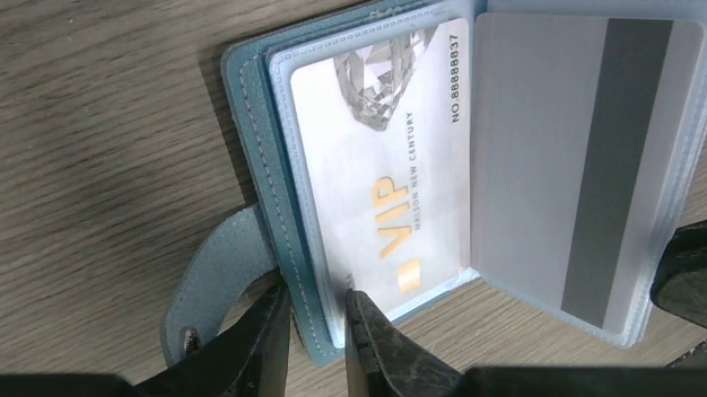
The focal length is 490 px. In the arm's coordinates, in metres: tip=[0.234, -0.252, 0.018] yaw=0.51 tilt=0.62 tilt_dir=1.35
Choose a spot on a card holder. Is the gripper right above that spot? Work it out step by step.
Card holder: at (278, 223)
Spot straight below the gripper: (312, 296)
Offset right in the picture ≈ -0.010 m
Offset up in the picture ≈ 0.026 m
Picture right, in the arm's axes = (cos(yaw), sin(yaw)) = (cos(0.51), sin(0.51)) = (0.873, 0.488)
Picture up, in the arm's axes = (-sin(yaw), cos(yaw)) = (-0.488, 0.873)
Move = offset right × picture right + offset up × picture up = -0.010 × (0.873, 0.488) + 0.026 × (-0.488, 0.873) = (-0.021, 0.018) m
New position = tip + move = (0.234, -0.252) + (-0.021, 0.018) = (0.213, -0.234) m
Length of the move = √((-0.021)² + 0.018²) = 0.028 m
Lined up (within 0.02 m)? 0.028 ≥ 0.02, so no
